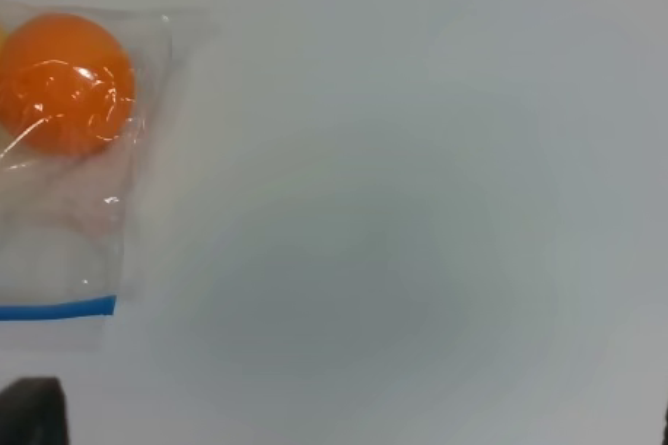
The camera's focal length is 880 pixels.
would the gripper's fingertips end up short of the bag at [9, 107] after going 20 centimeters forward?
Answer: Yes.
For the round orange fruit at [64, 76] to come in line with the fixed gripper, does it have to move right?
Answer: Yes.
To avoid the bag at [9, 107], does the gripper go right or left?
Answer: Right.
